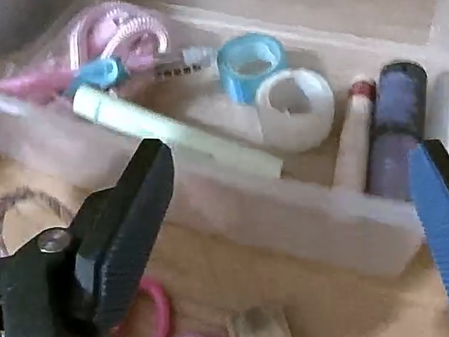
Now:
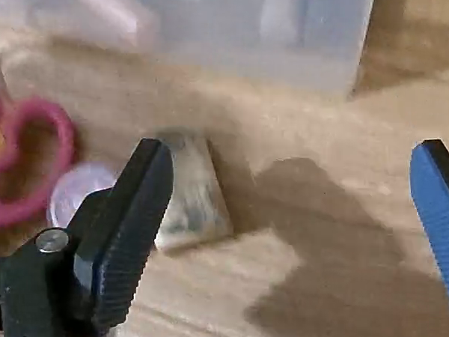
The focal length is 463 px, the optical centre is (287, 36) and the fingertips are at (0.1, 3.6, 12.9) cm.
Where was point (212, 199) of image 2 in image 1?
out of view
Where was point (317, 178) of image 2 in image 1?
out of view
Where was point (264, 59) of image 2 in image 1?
[331, 243]
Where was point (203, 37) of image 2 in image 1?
[278, 223]
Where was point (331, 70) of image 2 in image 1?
[388, 252]
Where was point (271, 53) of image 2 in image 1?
[337, 238]
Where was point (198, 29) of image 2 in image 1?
[274, 216]
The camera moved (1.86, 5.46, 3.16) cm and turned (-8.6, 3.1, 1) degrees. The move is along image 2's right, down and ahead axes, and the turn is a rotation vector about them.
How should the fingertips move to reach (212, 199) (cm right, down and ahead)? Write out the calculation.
In image 1: out of view, so can't triangulate
Depth by eye ≈ 13.3 cm
Right of the camera ≈ -2.3 cm
Down from the camera ≈ 4.9 cm
From the fingertips = (right, down, depth) - fingertips = (-2.3, 4.9, 13.3) - (0.1, 3.6, 12.9) = (-2.4, 1.3, 0.4) cm
Would closing now pinch that exact spot? maybe
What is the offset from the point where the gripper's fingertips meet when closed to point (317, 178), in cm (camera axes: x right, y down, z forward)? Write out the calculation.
In image 1: out of view, so can't triangulate
Depth by eye ≈ 14.6 cm
Right of the camera = (x - centre x) * depth / focal length = (317 - 287) * 14.6 / 463 = 0.9 cm
Down from the camera = (y - centre y) * depth / focal length = (178 - 36) * 14.6 / 463 = 4.5 cm
From the fingertips = (right, down, depth) - fingertips = (0.9, 4.5, 14.6) - (0.1, 3.6, 12.9) = (0.8, 0.9, 1.7) cm
Would closing now pinch that exact spot? maybe
